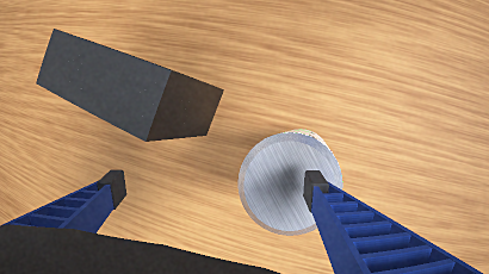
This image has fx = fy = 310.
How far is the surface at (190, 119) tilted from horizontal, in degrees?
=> Roughly 90°
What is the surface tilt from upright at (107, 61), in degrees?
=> Roughly 90°
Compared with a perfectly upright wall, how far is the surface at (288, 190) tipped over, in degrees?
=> Roughly 90°
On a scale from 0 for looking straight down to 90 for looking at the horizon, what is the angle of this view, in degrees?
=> Roughly 13°
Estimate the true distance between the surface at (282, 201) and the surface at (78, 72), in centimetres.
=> Roughly 16.6 centimetres
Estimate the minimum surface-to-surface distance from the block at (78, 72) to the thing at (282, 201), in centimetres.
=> Roughly 6.4 centimetres
